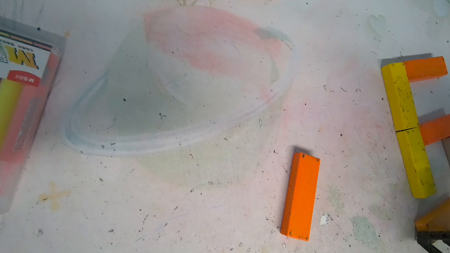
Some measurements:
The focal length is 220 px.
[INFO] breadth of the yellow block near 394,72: 3.3 cm.
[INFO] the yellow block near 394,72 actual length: 8.7 cm.
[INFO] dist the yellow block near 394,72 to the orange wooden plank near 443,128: 11.0 cm.
